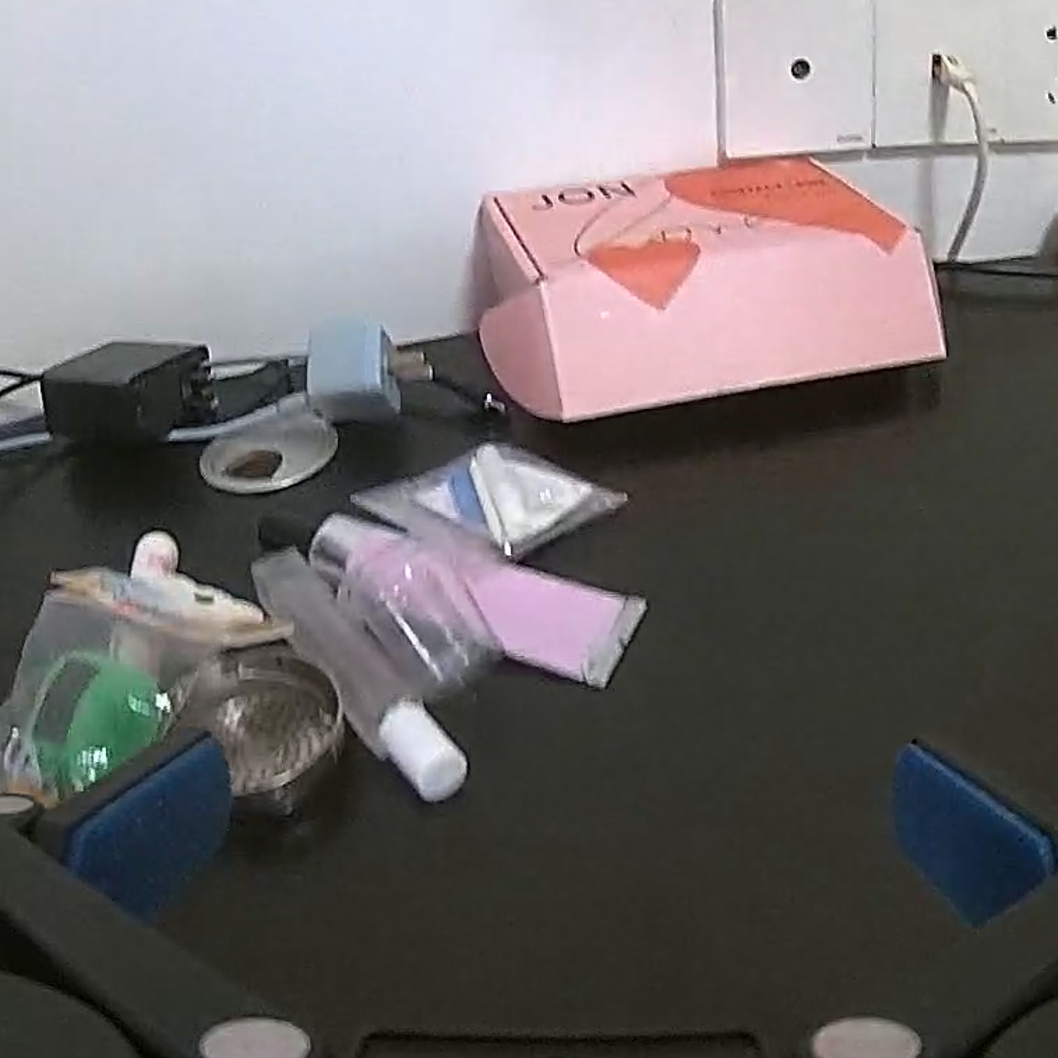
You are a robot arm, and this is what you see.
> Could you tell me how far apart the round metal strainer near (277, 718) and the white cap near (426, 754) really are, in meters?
Somewhere around 0.045 m.
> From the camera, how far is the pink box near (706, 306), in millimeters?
406 mm from the camera.
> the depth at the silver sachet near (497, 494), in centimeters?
I'd estimate 36.3 cm.
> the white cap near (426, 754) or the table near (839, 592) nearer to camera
I'd say the white cap.
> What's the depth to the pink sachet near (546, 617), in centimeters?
31.6 cm.
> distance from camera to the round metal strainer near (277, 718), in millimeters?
That's 274 mm.
